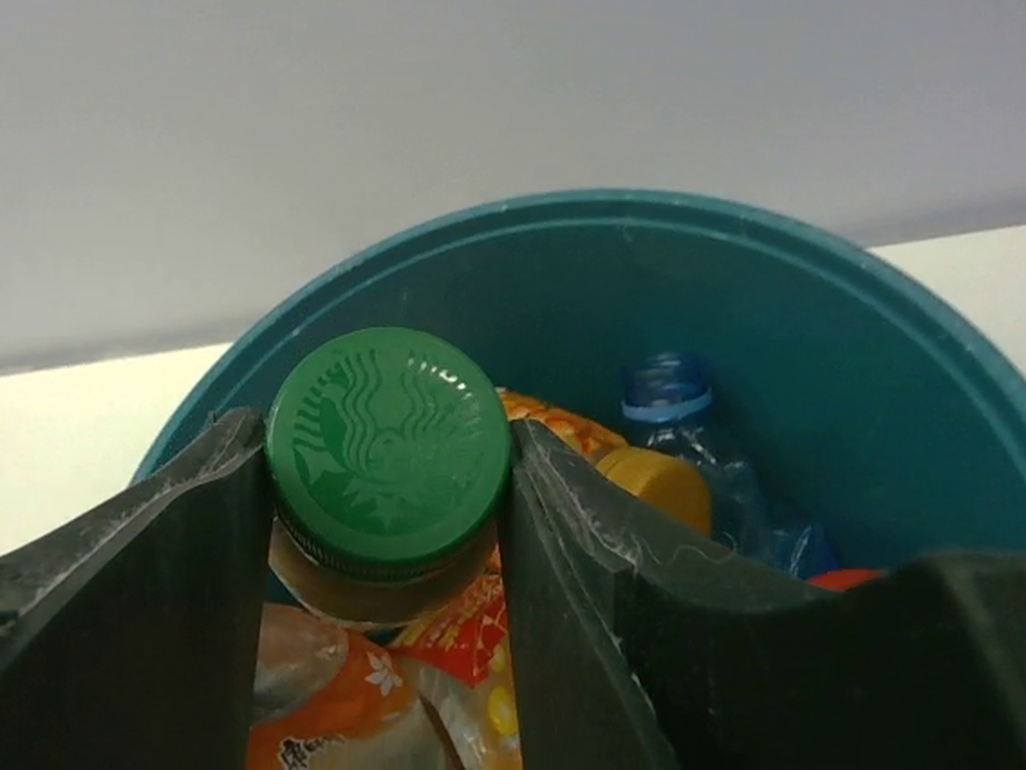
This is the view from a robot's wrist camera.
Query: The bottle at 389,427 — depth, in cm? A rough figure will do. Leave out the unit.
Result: 12
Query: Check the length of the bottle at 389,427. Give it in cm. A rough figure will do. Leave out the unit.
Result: 5
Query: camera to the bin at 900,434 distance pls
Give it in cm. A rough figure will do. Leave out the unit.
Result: 21
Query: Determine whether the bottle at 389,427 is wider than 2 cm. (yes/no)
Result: Yes
